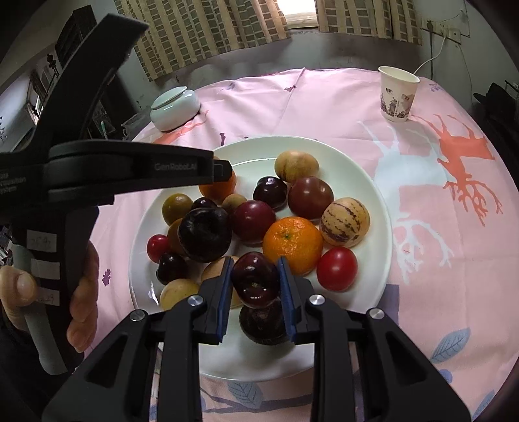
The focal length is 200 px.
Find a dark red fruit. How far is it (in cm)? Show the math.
Pixel: (251, 220)
Edges: (239, 238), (264, 202)
Apparent span = √((264 - 239)² + (238 - 202)²) = 44 px
Real span ≈ 3.7 cm
Distance from the camera = focal length · real span / apparent span = 200 · 3.7 / 44 = 16.8 cm
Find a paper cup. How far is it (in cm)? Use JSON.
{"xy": [399, 85], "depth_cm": 19.4}
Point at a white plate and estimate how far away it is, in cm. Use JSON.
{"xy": [238, 359], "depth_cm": 11.8}
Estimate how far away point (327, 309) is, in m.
0.07
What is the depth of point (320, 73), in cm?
42.4
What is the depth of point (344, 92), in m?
0.33
